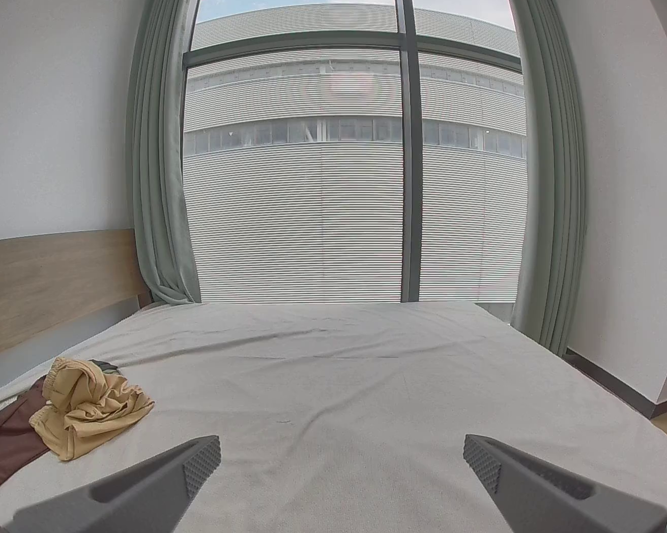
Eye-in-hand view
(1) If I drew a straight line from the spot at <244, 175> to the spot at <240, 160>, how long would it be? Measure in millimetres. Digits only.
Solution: 94
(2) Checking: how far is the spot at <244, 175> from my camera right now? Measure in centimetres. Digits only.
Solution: 150.5
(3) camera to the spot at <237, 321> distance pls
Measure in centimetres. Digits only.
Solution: 115.3
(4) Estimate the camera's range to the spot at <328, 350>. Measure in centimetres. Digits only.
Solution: 83.8
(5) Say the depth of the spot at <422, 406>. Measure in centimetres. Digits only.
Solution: 52.6
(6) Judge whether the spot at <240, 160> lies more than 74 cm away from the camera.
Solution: yes
